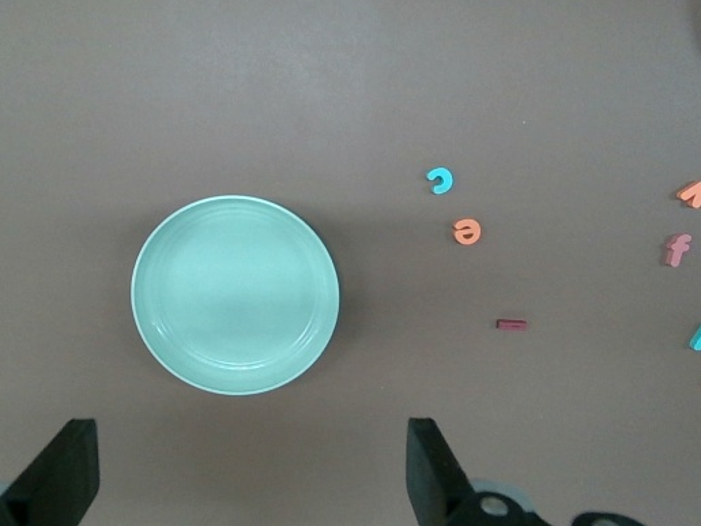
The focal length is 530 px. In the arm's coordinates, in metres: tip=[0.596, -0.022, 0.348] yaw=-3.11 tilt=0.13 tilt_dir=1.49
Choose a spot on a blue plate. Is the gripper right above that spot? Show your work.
Blue plate: pixel (236, 296)
Going straight down, the gripper lands at: (281, 219)
Gap right in the image ≈ -0.046 m
Gap up in the image ≈ -0.078 m
Image right, in the arm's axes = (cos(yaw), sin(yaw)) = (cos(-3.11), sin(-3.11)) = (-1.000, -0.032)
Image up, in the arm's axes = (-sin(yaw), cos(yaw)) = (0.032, -1.000)
Move = gap right · image right + gap up · image up = -0.046 · (-1.000, -0.032) + (-0.078) · (0.032, -1.000) = (0.044, 0.079) m
Goal = tip + move = (0.596, -0.022) + (0.044, 0.079) = (0.640, 0.057) m
Distance to move = √(0.044² + 0.079²) = 0.090 m
Lined up (within 0.02 m)? 0.090 ≥ 0.02, so no
